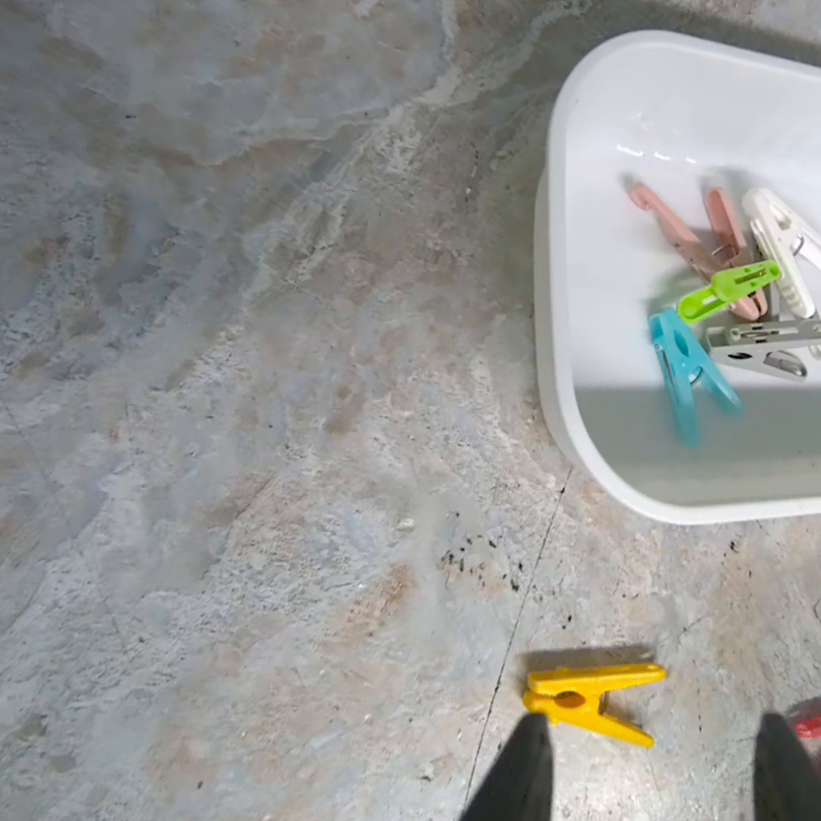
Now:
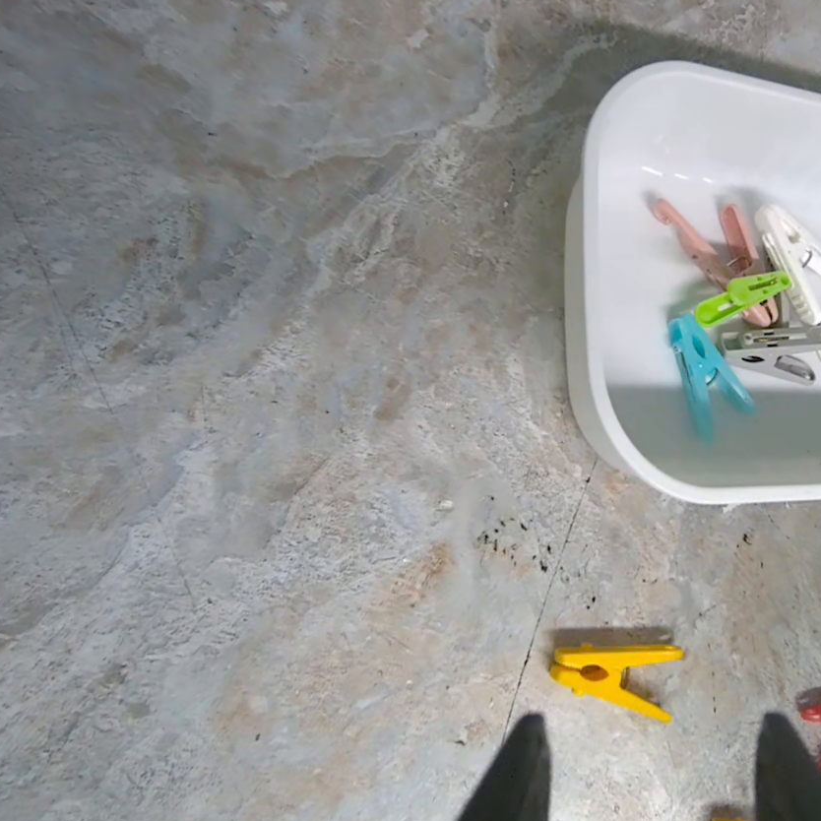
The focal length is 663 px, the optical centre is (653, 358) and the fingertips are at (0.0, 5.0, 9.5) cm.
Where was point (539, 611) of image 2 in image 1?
[511, 634]
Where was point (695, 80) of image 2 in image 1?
[674, 51]
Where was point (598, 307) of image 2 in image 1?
[567, 305]
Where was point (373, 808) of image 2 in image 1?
out of view
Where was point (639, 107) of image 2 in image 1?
[612, 82]
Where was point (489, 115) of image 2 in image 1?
[448, 91]
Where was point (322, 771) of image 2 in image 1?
[273, 817]
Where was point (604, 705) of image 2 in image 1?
[581, 732]
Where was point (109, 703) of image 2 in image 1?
[29, 757]
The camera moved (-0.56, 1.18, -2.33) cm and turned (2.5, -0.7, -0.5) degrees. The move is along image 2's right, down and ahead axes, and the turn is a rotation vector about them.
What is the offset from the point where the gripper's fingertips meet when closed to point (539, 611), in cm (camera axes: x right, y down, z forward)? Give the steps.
In image 1: (511, 634)
Lens distortion: small
Corrected for the turn = (511, 634) rotated by (-2.5, 0.7, 0.5) degrees = (514, 667)
Disparity in y = 667 - 611 = 56 px
Pixels from centre = 667 - 358 = 309 px
Depth = (focal length * move down - pixels from centre * move ahead) / disparity = (663 * 1.18 - 309 * (-2.33)) / 56 = (782.34 - (-719.97)) / 56 = 1502.31 / 56 = 26.8 cm
Right of the camera: about -4.6 cm
Down from the camera: about 9.6 cm
From the fingertips = (right, down, depth) - fingertips = (-4.6, 9.6, 26.8) - (0.0, 5.0, 9.5) = (-4.6, 4.6, 17.3) cm
Between the fingers? no
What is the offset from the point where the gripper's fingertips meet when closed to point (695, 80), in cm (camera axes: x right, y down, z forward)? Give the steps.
In image 1: (674, 51)
Lens distortion: small
Corrected for the turn = (674, 51) rotated by (-2.5, 0.7, 0.5) degrees = (684, 86)
Disparity in x = 684 - 695 = -11 px
Pixels from centre = 684 - 653 = 31 px
Depth = (focal length * move right - pixels from centre * move ahead) / disparity = (663 * (-0.56) - 31 * (-2.33)) / (-11) = (-371.28 - (-72.23)) / (-11) = -299.05 / (-11) = 27.2 cm
Right of the camera: about 1.7 cm
Down from the camera: about -10.7 cm
From the fingertips = (right, down, depth) - fingertips = (1.7, -10.7, 27.2) - (0.0, 5.0, 9.5) = (1.7, -15.7, 17.7) cm
Between the fingers? no
